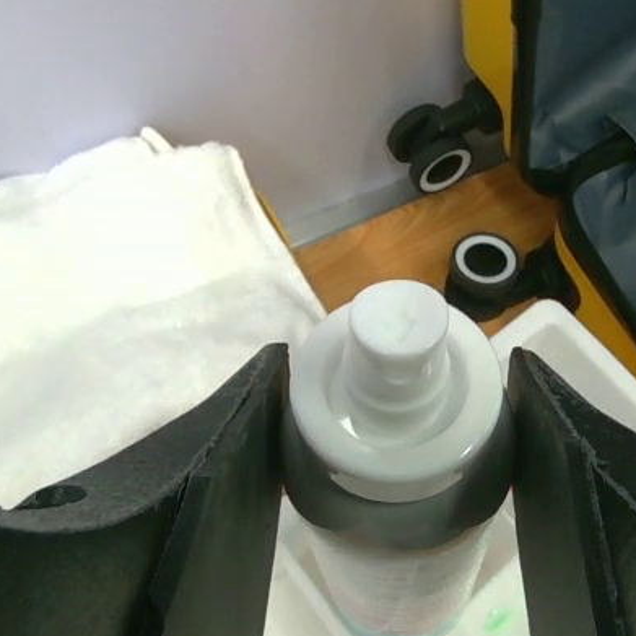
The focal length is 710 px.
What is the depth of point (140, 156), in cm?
42.4
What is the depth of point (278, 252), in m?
0.43
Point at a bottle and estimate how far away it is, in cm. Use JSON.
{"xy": [396, 449], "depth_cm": 10.5}
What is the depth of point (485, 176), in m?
0.64
